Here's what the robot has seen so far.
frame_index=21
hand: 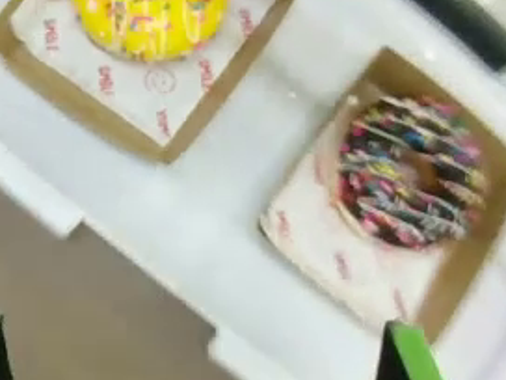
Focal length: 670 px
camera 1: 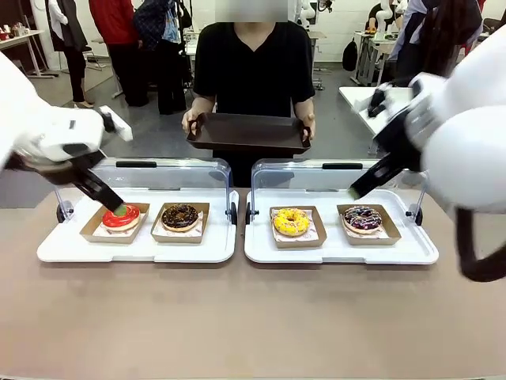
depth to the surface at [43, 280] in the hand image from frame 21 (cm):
36.9
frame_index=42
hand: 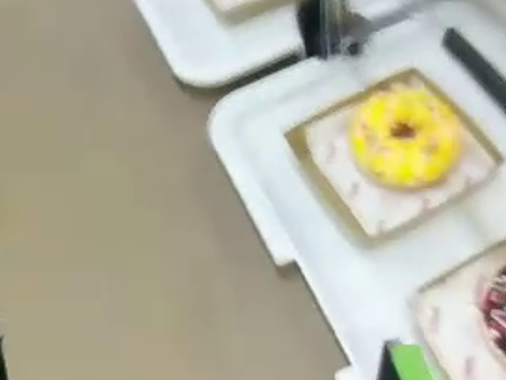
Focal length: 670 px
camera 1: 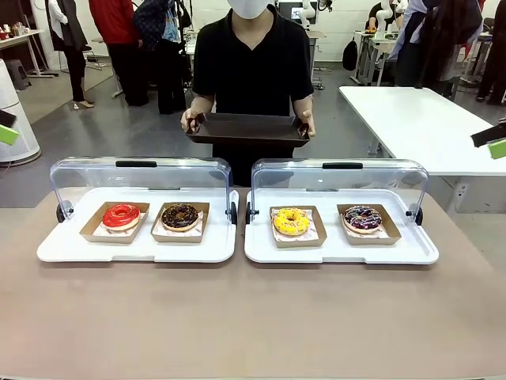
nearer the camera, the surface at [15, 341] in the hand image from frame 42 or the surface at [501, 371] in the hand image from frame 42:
surface at [501, 371] in the hand image from frame 42
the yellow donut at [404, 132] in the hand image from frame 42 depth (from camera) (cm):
56.9
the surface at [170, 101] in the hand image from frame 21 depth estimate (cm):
39.1
